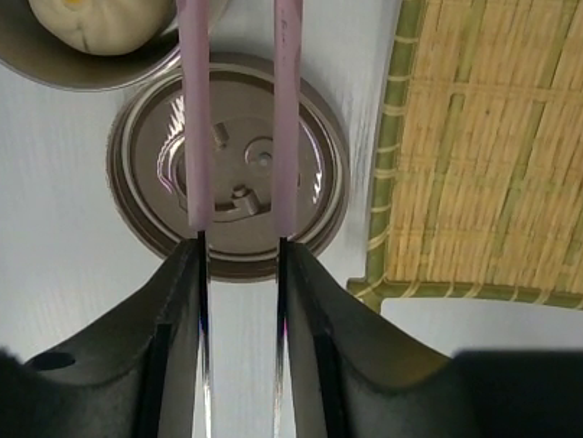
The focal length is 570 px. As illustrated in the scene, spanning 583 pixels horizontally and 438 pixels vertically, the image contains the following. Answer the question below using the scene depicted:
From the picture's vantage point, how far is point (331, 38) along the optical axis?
238mm

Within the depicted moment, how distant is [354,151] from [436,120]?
40 mm

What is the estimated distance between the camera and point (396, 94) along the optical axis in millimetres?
239

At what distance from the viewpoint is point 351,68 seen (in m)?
0.24

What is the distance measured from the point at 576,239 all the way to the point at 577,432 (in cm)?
26.6

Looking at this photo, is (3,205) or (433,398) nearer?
(433,398)

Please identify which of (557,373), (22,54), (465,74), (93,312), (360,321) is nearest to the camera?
(557,373)

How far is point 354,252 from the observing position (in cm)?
29.7

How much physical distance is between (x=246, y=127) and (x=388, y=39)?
74 millimetres

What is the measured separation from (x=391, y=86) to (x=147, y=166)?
0.12 meters

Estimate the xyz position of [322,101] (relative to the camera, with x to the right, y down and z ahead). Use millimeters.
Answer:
(14, -52, 252)

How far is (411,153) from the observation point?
0.834 feet

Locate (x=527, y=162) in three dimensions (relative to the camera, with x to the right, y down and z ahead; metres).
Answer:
(0.103, -0.025, 0.255)

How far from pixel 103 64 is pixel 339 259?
15.3 cm

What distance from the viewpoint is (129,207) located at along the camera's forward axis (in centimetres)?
28.2

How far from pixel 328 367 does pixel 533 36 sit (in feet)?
0.65

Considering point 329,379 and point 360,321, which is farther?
point 360,321

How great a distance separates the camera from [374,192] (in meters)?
0.26

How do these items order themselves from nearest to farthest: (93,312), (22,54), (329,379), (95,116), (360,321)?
(329,379) < (360,321) < (22,54) < (95,116) < (93,312)

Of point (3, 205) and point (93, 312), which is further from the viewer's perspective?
point (93, 312)

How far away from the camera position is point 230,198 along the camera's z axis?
283 mm

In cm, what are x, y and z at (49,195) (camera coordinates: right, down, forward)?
(-13.2, -1.2, 29.8)

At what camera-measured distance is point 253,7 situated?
23.4 centimetres
